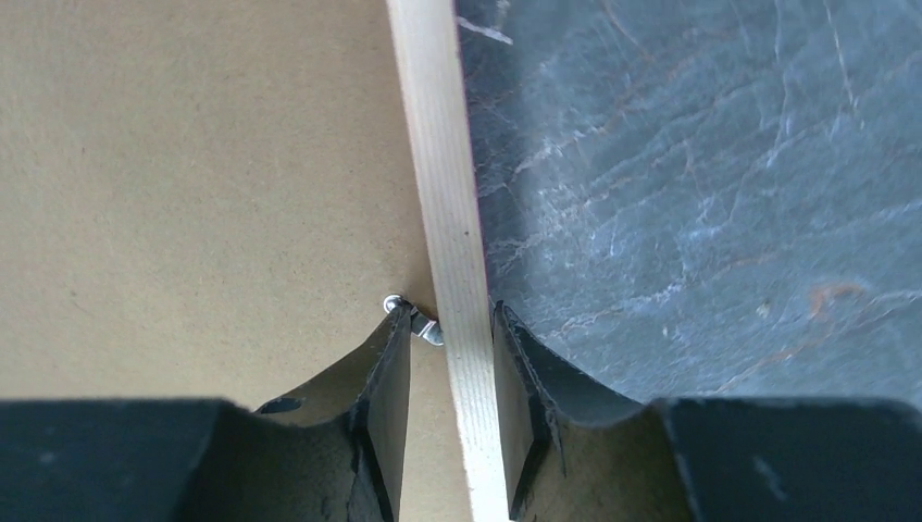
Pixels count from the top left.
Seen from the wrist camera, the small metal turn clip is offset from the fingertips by 0.009 metres left.
